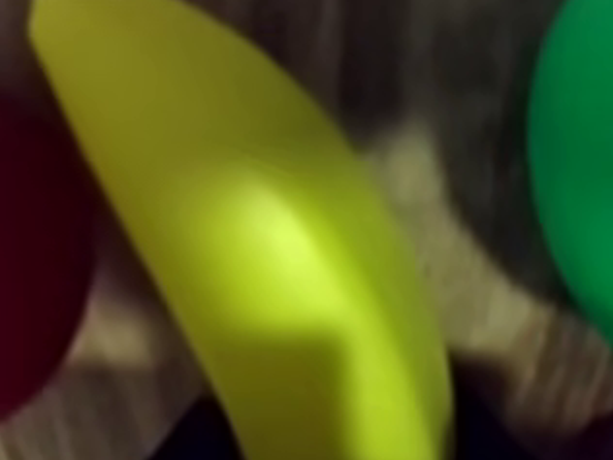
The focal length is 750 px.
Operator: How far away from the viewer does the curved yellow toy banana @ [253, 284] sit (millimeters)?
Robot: It's about 88 mm away.
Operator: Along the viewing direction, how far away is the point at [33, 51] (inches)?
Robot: I'd estimate 4.4 in.
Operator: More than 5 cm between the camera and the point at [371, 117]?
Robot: yes
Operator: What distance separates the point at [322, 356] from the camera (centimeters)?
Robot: The depth is 9.0 cm.
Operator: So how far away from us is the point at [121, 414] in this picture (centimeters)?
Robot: Estimated at 13.7 cm.
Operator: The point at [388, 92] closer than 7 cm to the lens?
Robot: no
